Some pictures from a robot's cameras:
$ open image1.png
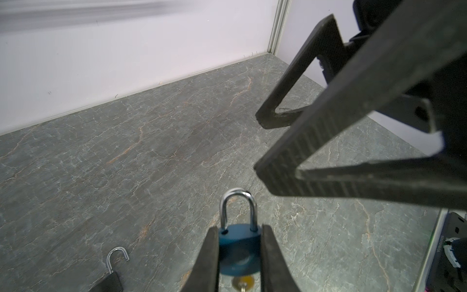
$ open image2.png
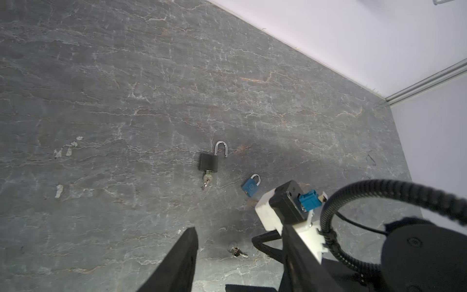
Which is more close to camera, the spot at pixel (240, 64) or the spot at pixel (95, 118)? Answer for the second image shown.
the spot at pixel (95, 118)
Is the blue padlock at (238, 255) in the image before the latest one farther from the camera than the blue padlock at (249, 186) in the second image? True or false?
false
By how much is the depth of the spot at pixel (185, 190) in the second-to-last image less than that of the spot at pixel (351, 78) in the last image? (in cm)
29.9cm
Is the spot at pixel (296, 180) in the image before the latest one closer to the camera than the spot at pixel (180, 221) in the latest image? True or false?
true
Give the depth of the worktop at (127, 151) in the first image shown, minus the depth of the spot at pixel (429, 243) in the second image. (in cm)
27.1cm
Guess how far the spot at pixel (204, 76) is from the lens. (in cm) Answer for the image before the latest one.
58.0cm
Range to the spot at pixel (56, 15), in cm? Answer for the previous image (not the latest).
33.9cm
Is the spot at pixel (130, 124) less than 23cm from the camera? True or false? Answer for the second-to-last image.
false
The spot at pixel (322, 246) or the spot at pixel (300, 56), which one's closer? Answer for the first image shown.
the spot at pixel (300, 56)
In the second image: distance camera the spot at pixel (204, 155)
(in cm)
29.3cm
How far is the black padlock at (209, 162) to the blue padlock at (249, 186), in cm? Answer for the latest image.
8.8cm
